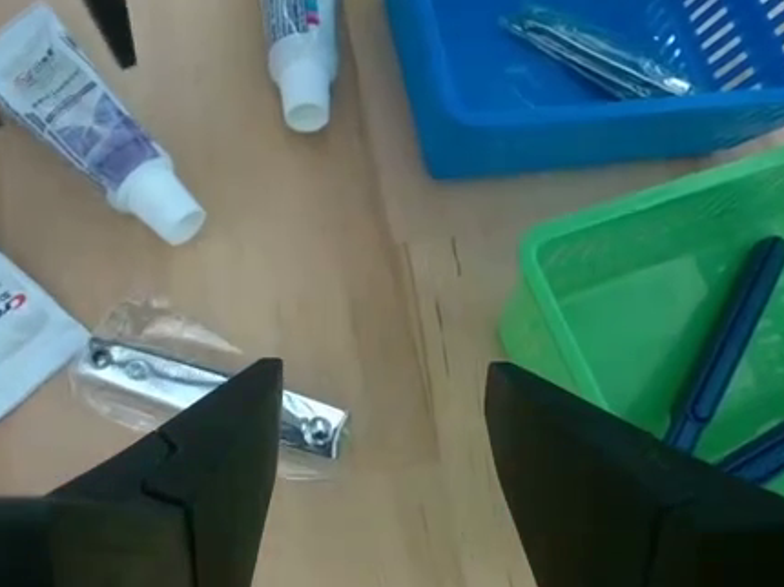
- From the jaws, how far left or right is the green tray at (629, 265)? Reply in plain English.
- The lateral move that lines the hand up with the green tray at (629, 265) is 3.4 inches right.
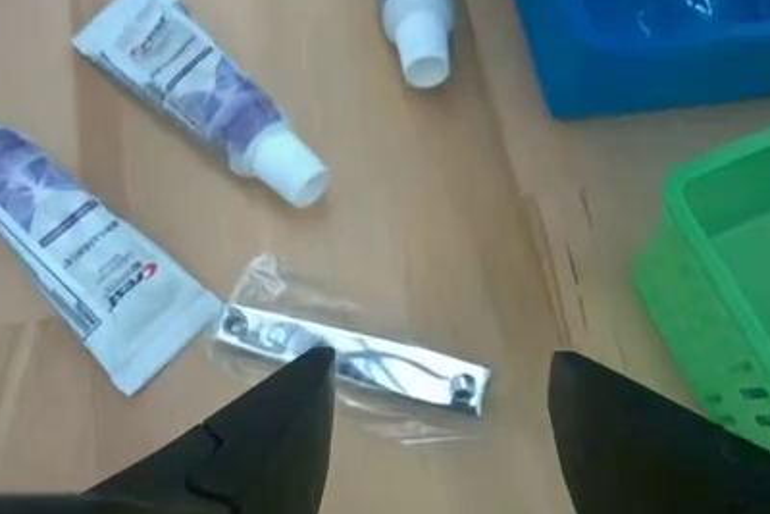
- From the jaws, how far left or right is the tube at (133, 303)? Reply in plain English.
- The lateral move that lines the hand up with the tube at (133, 303) is 3.4 inches left.
